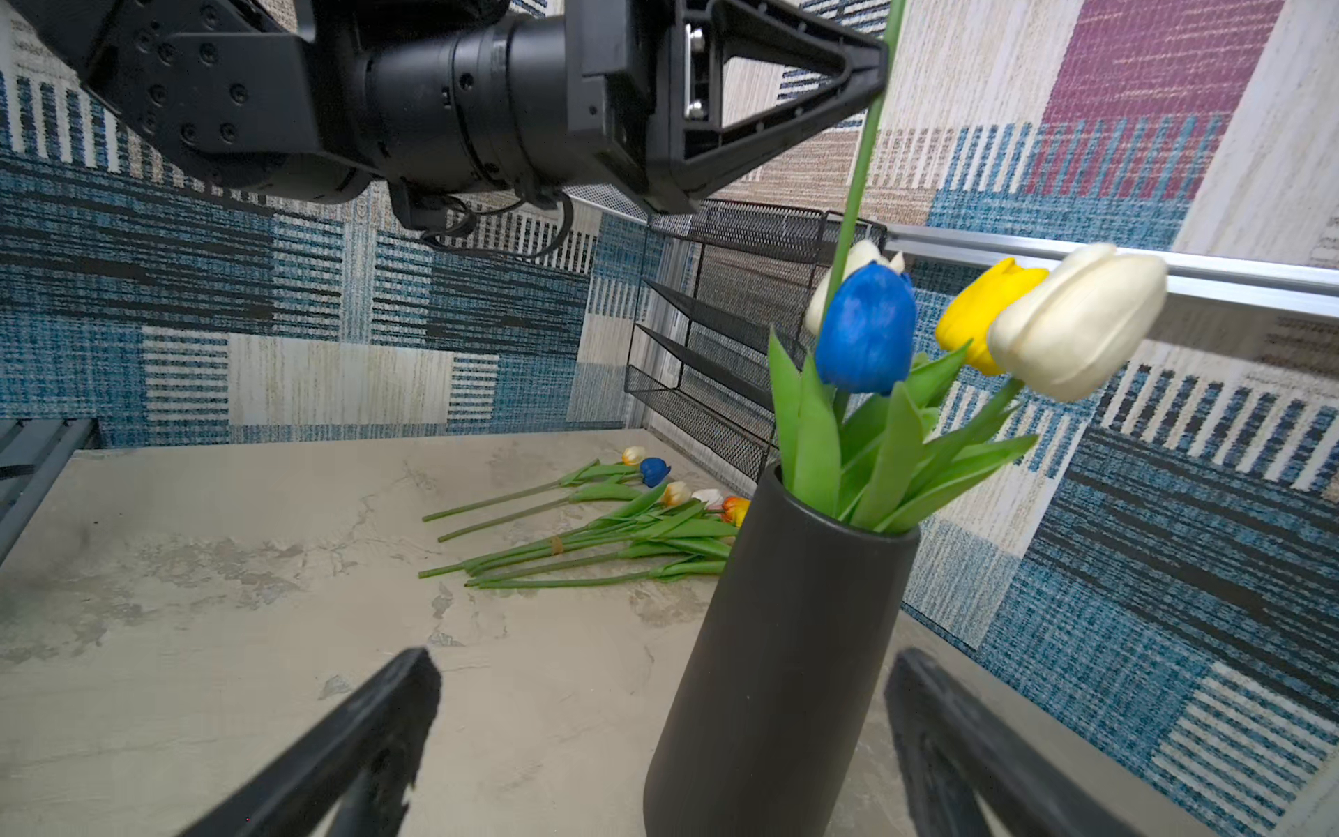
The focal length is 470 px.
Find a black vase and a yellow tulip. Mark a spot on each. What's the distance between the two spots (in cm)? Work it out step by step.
Black vase: at (764, 722), depth ≈ 20.8 cm
Yellow tulip: at (1001, 286), depth ≈ 19.1 cm
Difference in the image plane ≈ 19.9 cm
Depth difference = 20.8 - 19.1 = 1.7 cm
Distance = sqrt(difference in the image plane^2 + depth difference^2) = sqrt(19.9^2 + 1.7^2) = 20.0 cm
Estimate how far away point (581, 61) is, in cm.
14.3
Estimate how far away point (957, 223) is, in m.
0.536
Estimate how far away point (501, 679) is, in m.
0.341
